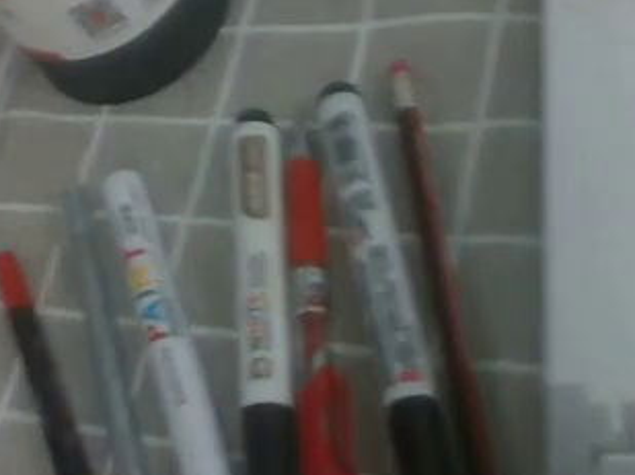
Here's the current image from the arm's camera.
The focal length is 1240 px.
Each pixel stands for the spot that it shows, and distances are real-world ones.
Give me the direct distance from the spot at pixel (x=77, y=253) to the spot at pixel (x=177, y=186). Reply in plain English.
The spot at pixel (x=77, y=253) and the spot at pixel (x=177, y=186) sit about 4.2 cm from each other.

Is the gap between the camera and the spot at pixel (x=77, y=253) smaller than 100 cm?
Yes

Give me the difference in range between the spot at pixel (x=177, y=186) and the spot at pixel (x=553, y=198), the first being farther. Reply in plain English.
How much farther the spot at pixel (x=177, y=186) is than the spot at pixel (x=553, y=198) from the camera: 7.9 cm.

Next, the distance between the spot at pixel (x=124, y=467) and the spot at pixel (x=562, y=140). Reply in plain English.
The distance separating the spot at pixel (x=124, y=467) and the spot at pixel (x=562, y=140) is roughly 16.2 cm.

